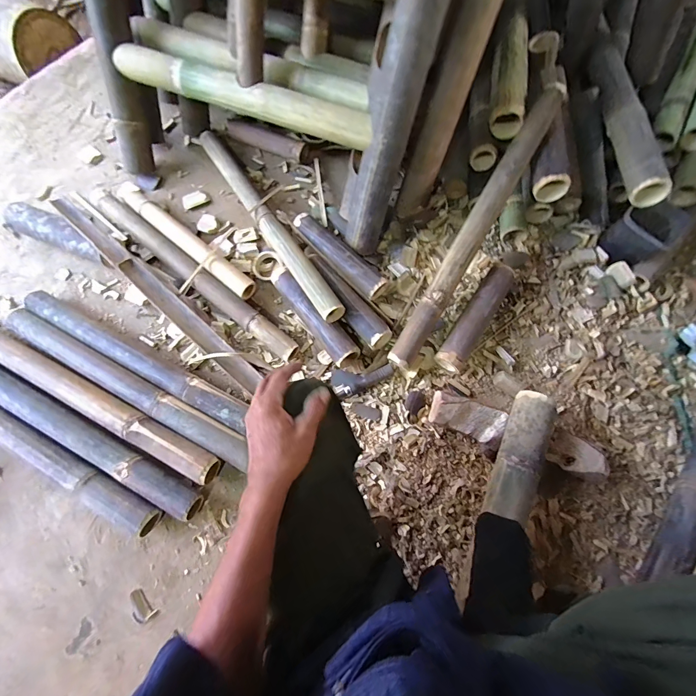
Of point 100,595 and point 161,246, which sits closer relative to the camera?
point 100,595

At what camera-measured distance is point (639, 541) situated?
0.62 meters

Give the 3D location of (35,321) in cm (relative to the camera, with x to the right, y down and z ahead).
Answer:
(-66.6, -5.7, 72.3)

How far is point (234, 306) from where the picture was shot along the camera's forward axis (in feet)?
2.41

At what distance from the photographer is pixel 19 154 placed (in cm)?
94.6

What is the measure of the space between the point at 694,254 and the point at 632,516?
2.130ft

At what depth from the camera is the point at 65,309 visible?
733 mm

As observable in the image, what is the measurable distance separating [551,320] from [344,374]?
1.575 ft

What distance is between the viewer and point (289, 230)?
0.80 metres

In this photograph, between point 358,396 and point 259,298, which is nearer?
point 358,396

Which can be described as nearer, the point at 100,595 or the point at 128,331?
the point at 100,595

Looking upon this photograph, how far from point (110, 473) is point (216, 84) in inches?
31.03

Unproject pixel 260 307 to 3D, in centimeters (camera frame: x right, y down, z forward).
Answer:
(-20.3, -9.5, 78.3)

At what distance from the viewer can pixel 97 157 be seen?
0.92 metres

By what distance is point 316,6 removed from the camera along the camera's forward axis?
2.218 ft

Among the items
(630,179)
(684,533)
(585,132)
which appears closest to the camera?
(684,533)

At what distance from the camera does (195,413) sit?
2.178ft

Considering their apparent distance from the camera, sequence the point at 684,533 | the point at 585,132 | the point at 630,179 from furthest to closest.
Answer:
1. the point at 585,132
2. the point at 630,179
3. the point at 684,533

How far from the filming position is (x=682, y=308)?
0.77m

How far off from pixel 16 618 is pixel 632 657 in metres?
0.90

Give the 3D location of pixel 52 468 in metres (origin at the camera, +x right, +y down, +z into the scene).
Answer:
(-0.544, 0.222, 0.625)

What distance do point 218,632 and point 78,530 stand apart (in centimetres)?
54.9

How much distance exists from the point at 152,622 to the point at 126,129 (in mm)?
1045
